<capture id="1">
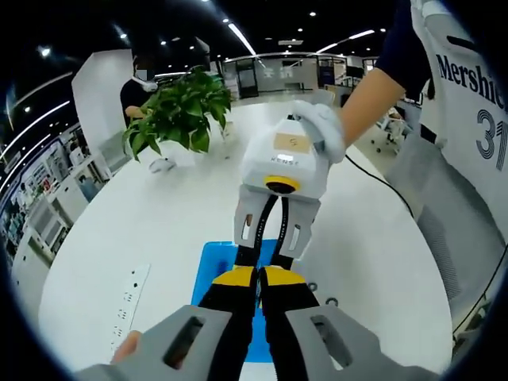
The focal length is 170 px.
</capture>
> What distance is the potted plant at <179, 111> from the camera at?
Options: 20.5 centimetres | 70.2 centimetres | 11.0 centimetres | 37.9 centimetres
37.9 centimetres
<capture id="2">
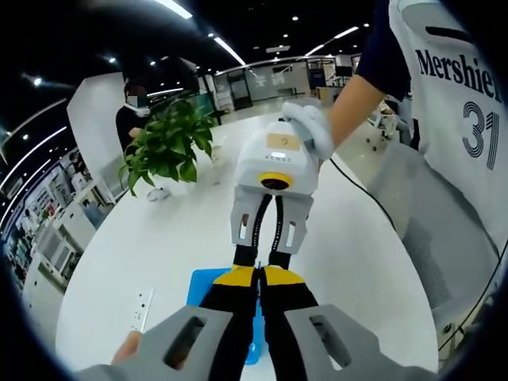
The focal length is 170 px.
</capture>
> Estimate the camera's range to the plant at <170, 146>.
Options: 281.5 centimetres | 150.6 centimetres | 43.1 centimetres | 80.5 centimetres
43.1 centimetres
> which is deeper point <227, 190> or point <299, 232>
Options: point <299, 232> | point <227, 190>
point <227, 190>
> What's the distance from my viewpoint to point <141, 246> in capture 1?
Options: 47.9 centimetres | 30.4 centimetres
30.4 centimetres
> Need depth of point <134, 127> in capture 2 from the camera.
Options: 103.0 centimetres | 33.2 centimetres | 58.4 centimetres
103.0 centimetres
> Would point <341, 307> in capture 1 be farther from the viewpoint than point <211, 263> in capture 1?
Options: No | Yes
No
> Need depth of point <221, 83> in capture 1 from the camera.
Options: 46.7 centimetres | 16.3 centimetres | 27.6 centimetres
46.7 centimetres
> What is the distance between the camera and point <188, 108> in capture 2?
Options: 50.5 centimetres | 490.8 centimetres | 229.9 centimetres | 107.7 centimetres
50.5 centimetres
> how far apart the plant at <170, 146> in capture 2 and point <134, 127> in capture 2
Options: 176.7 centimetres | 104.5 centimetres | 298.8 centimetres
104.5 centimetres
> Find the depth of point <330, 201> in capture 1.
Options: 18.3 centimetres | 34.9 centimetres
34.9 centimetres
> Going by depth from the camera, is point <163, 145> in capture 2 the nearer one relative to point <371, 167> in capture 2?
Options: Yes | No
Yes
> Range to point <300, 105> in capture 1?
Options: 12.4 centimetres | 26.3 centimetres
12.4 centimetres
